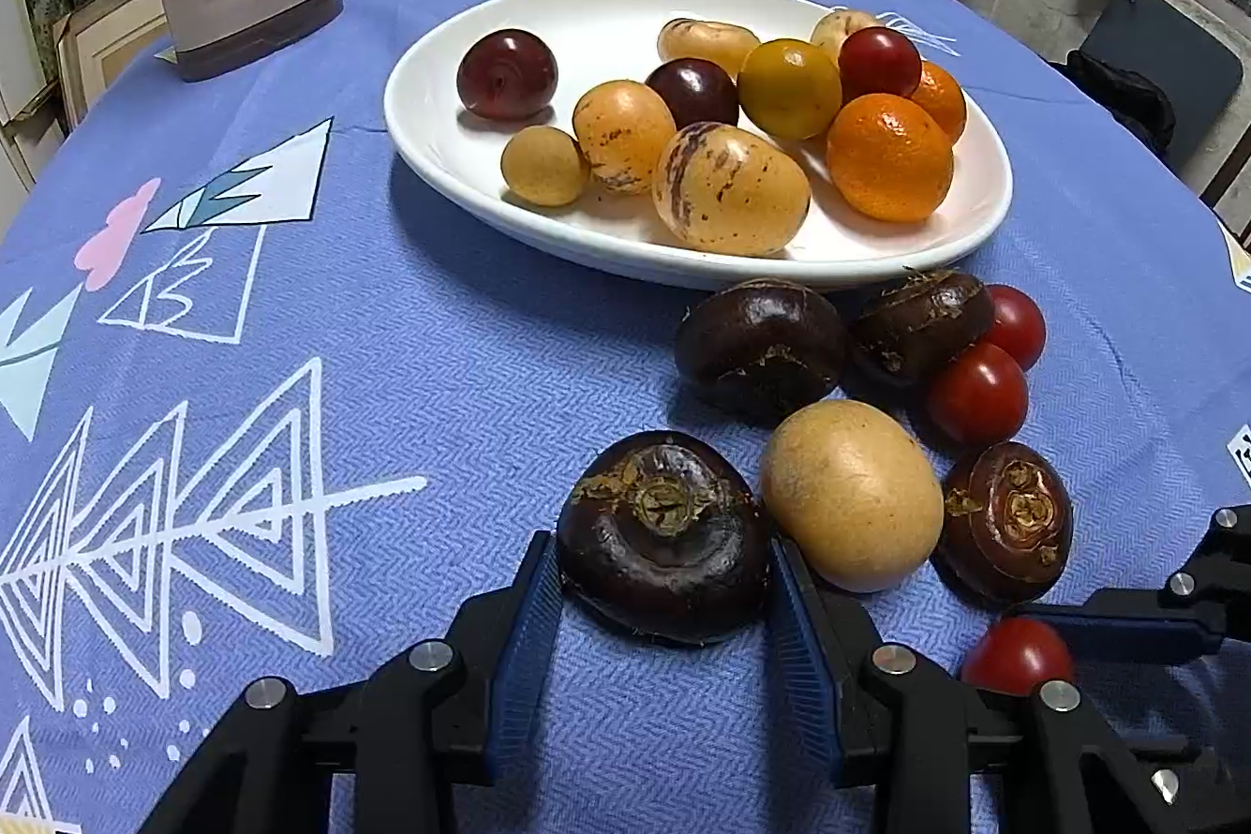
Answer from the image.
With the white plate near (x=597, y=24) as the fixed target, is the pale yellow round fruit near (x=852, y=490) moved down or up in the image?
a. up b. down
a. up
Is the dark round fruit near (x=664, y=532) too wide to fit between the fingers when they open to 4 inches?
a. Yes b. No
b. No
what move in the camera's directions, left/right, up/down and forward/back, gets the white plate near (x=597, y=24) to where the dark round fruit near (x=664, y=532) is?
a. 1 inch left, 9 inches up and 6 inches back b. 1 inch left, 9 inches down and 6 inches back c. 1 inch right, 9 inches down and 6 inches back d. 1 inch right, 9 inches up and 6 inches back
c. 1 inch right, 9 inches down and 6 inches back
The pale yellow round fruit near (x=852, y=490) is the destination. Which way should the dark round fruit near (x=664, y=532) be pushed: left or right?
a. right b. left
a. right
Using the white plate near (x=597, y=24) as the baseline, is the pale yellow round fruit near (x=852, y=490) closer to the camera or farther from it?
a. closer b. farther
a. closer
